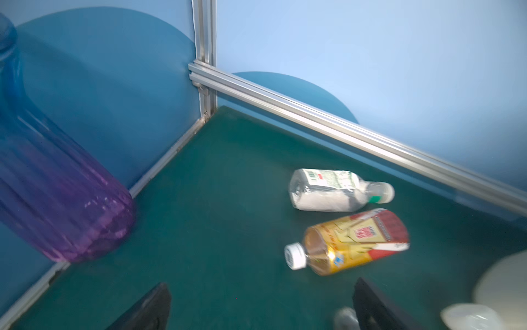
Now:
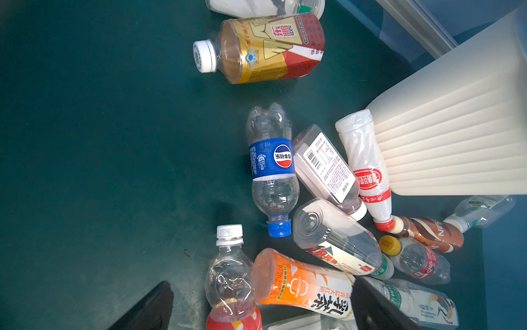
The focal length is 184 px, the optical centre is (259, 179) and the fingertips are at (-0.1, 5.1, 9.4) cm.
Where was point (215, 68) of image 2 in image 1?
[305, 265]
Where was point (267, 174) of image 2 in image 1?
out of view
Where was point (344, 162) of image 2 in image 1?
out of view
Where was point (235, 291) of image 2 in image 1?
out of view
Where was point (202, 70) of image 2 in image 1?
[293, 268]
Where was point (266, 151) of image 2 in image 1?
out of view
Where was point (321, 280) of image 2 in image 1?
out of view
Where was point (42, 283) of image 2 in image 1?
out of view
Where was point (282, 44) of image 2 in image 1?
[366, 244]
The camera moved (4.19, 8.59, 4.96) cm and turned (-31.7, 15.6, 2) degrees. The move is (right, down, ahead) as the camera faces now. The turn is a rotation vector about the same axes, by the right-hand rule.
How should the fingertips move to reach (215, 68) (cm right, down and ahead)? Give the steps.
In image 1: (305, 265)
Lens distortion: small, but non-square pixels can throw off triangulation
Depth ≈ 22.3 cm
Right of the camera ≈ -5.3 cm
Down from the camera ≈ -12.5 cm
Offset = (right, down, depth) − fingertips = (-5.3, -12.5, 22.3) − (-0.1, 5.1, 9.4) = (-5.2, -17.6, 12.9) cm
Would the fingertips close on that exact spot? no
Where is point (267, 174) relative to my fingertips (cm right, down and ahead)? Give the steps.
In image 1: out of view, so can't triangulate
Depth ≈ 22.4 cm
Right of the camera = (x − centre x) × depth ÷ focal length = (267 − 259) × 22.4 ÷ 184 = 1.0 cm
Down from the camera = (y − centre y) × depth ÷ focal length = (174 − 179) × 22.4 ÷ 184 = -0.6 cm
Offset = (right, down, depth) − fingertips = (1.0, -0.6, 22.4) − (-0.1, 5.1, 9.4) = (1.1, -5.7, 13.0) cm
Would the fingertips close on that exact spot? no
